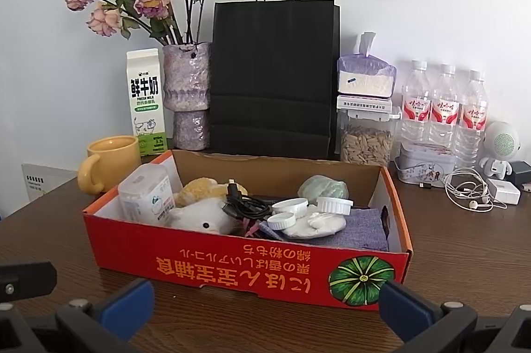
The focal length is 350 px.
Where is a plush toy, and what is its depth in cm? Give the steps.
Pixel: (205, 217)
Edges: (170, 210), (230, 217)
Size in pixels = √((230 − 170)² + (217 − 210)²) = 60 px
Physical size ≈ 6.8 cm
Depth = focal length × physical size / size in pixels = 350 × 6.8 / 60 = 39.7 cm
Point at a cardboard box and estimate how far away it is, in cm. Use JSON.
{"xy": [270, 269], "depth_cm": 30.6}
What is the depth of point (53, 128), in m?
1.031
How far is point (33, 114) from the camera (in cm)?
104.0
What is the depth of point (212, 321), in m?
0.299
